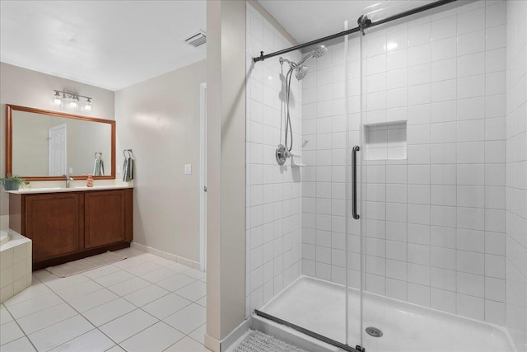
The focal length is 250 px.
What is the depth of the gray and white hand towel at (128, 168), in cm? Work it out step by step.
Endpoints: (129, 157), (127, 181)
Real span ≈ 35.0 cm
Apparent span = √((129 - 127)² + (181 - 157)²) = 24 px
Depth = focal length · real span / apparent span = 250 · 35.0 / 24 = 364.6 cm
